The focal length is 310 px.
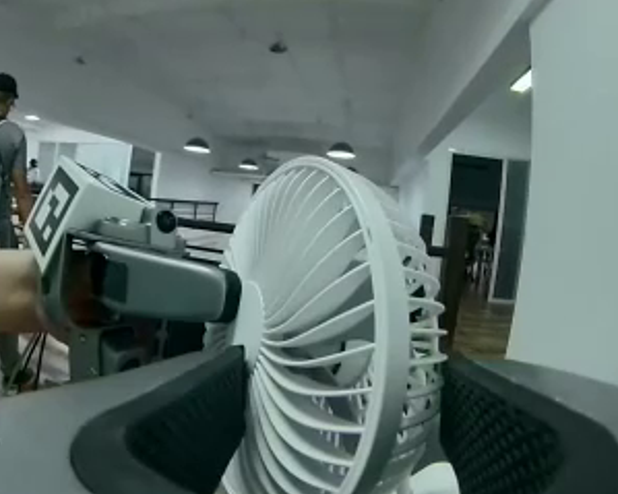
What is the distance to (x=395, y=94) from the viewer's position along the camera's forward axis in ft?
14.94

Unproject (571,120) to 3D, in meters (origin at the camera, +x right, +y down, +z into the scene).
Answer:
(0.835, -0.380, 0.744)

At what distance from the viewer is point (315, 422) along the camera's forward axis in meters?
0.08

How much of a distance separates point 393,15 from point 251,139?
368.3cm

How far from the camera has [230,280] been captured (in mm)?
139

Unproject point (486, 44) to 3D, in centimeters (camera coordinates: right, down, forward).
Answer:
(97.1, -109.6, 133.0)

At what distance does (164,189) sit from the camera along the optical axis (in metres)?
5.87

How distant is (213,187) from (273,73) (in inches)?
103.35

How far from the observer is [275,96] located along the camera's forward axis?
16.923ft

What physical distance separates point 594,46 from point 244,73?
509.8 cm

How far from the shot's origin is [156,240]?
23.4 centimetres

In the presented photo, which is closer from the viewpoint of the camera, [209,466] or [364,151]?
[209,466]

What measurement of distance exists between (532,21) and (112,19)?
481.7 cm

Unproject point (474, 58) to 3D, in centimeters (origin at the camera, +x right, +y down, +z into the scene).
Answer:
(101.4, -114.3, 154.7)

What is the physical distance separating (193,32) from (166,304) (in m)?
4.83

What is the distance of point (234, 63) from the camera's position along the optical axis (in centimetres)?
441.5

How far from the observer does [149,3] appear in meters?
2.98

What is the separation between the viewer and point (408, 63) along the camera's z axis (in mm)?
3877

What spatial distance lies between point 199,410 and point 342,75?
5153 millimetres

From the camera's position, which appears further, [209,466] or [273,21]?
[273,21]

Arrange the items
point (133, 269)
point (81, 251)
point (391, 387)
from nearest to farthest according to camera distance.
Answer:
point (391, 387), point (133, 269), point (81, 251)

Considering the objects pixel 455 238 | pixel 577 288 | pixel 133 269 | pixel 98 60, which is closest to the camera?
pixel 133 269

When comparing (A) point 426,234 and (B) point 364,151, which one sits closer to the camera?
(A) point 426,234
